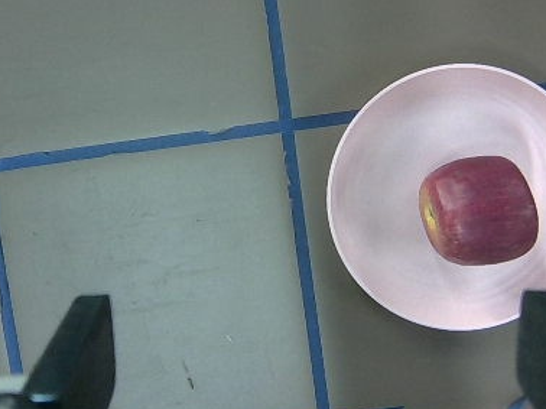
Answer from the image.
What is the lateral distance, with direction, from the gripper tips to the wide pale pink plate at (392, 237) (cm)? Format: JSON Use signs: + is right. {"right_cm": 7.7}
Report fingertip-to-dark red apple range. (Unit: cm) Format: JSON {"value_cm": 31.2}
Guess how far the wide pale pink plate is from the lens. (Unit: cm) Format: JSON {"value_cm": 51.8}
